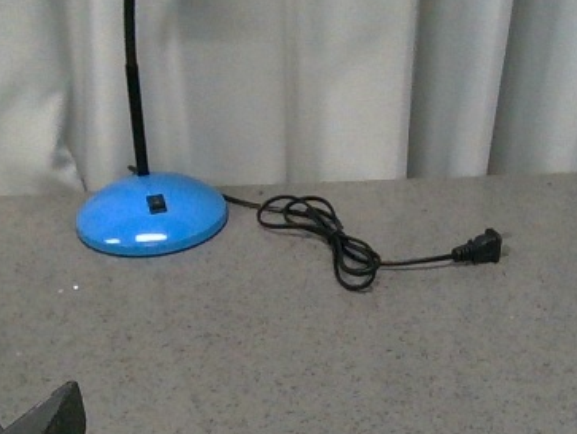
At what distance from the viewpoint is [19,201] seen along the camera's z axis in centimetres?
65.6

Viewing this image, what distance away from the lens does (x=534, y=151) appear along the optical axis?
27.82 inches

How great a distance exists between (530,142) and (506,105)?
5.0 cm

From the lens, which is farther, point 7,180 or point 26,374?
point 7,180

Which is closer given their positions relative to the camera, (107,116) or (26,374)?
(26,374)

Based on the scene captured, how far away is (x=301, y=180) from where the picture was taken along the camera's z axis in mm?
695

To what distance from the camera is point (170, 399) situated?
388 mm

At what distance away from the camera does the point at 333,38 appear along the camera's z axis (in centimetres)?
62.5

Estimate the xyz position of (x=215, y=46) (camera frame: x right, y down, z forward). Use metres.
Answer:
(-0.070, -0.161, 0.610)

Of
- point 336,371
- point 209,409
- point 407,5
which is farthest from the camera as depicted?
point 407,5

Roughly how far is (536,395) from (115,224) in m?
0.367

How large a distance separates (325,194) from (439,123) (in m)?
0.147

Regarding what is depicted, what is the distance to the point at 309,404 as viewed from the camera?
38.2cm

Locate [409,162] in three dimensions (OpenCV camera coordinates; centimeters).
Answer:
(13.4, -5.9, 71.0)

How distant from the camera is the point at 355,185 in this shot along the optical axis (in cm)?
68.2

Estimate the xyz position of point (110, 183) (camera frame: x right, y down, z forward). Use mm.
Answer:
(-177, -33, 628)

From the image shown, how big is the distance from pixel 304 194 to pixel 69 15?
0.284 meters

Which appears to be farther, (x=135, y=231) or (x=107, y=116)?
(x=107, y=116)

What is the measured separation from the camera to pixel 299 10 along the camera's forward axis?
613mm

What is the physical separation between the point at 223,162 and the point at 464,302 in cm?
30.3

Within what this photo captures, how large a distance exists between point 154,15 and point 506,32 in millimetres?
338

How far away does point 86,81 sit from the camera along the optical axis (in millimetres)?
623

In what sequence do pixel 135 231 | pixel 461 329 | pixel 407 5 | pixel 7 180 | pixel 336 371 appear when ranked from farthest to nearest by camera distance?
pixel 7 180 > pixel 407 5 > pixel 135 231 > pixel 461 329 > pixel 336 371
